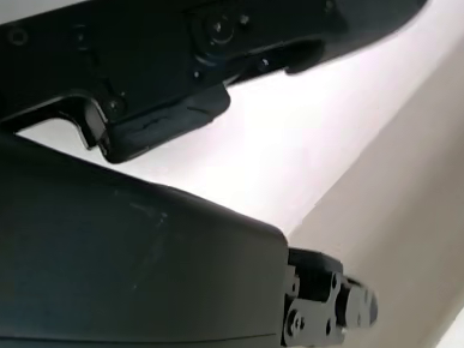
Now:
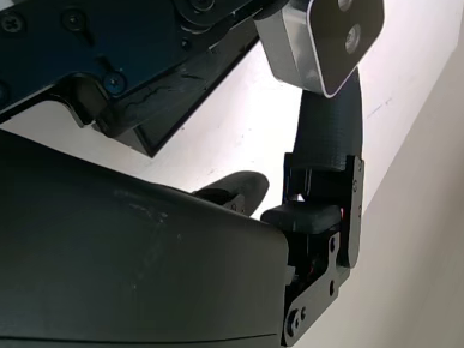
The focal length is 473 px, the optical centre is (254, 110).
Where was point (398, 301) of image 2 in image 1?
[397, 209]
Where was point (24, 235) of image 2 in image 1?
on the gripper
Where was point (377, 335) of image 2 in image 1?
[371, 234]
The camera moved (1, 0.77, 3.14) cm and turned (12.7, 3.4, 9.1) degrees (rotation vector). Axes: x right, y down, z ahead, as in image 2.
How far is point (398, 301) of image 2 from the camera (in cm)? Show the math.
Same point in image 1: (397, 209)
Lens distortion: small
Corrected for the turn = (397, 209) rotated by (-12.7, -3.4, -9.1) degrees = (399, 299)
Shift in y = 299 − 301 = -2 px, too small to triangulate
Depth ≈ 61.9 cm
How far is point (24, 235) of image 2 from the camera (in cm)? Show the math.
Same point in image 1: it moves with the camera, so can't triangulate
Depth ≈ 5.5 cm
